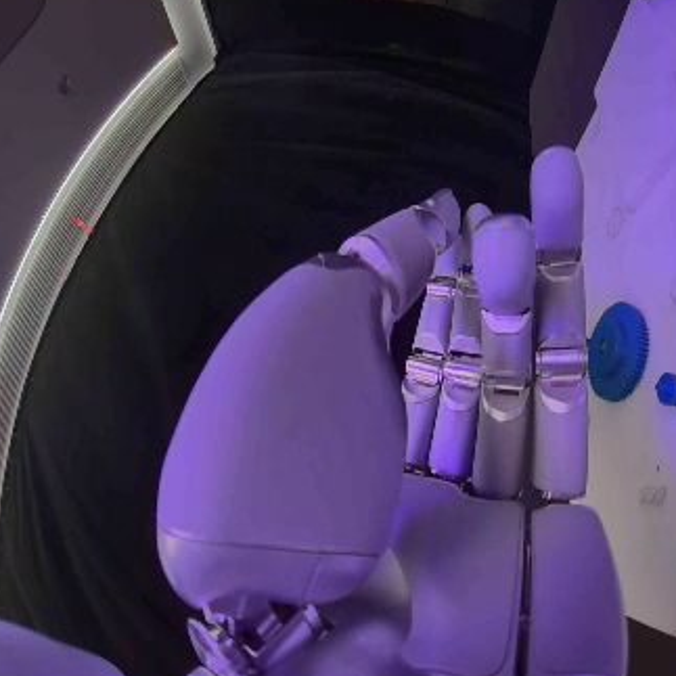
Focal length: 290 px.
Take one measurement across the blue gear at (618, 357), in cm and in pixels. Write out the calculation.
Actual size: about 5.8 cm
Opposite edges: (618, 302), (618, 400)
Apparent size = 400 - 302 = 98 px
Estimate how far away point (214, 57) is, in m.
1.408
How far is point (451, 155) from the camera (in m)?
0.835
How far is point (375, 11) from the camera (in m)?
0.988
